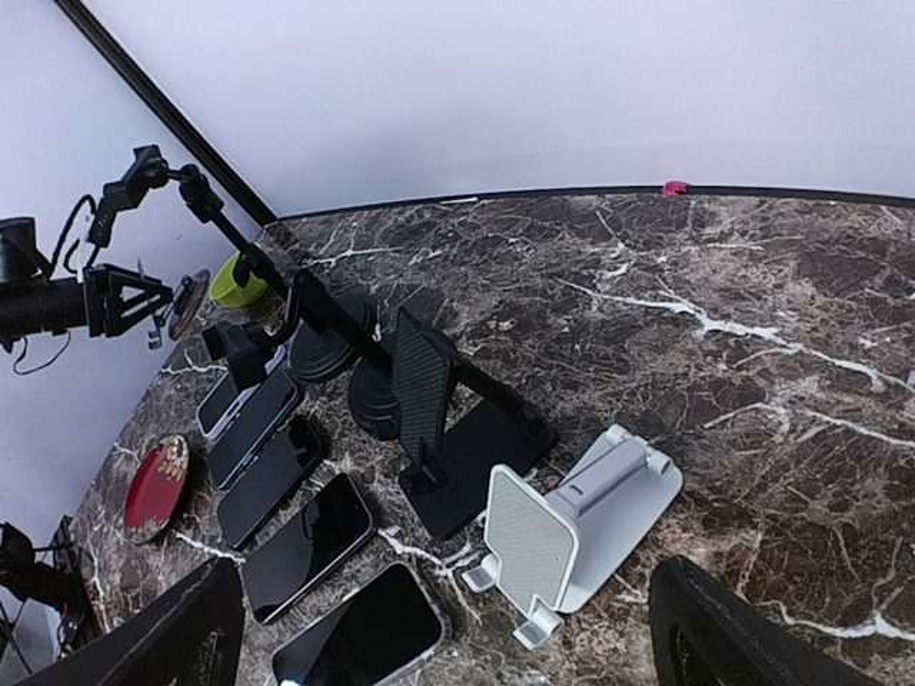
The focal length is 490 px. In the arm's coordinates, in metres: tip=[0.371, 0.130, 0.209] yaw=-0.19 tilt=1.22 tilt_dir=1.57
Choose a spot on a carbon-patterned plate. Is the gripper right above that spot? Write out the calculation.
Carbon-patterned plate: at (422, 375)
Going straight down, the gripper lands at: (615, 648)
Error right in the picture ≈ -0.064 m
Error up in the picture ≈ 0.147 m
Picture right, in the arm's axes = (cos(yaw), sin(yaw)) = (cos(-0.19), sin(-0.19)) = (0.982, -0.189)
Picture up, in the arm's axes = (-sin(yaw), cos(yaw)) = (0.189, 0.982)
Move = error right × picture right + error up × picture up = -0.064 × (0.982, -0.189) + 0.147 × (0.189, 0.982) = (-0.035, 0.156) m
New position = tip + move = (0.371, 0.130) + (-0.035, 0.156) = (0.336, 0.286) m
Length of the move = √((-0.035)² + 0.156²) = 0.160 m
Lined up (within 0.02 m)? 0.160 ≥ 0.02, so no
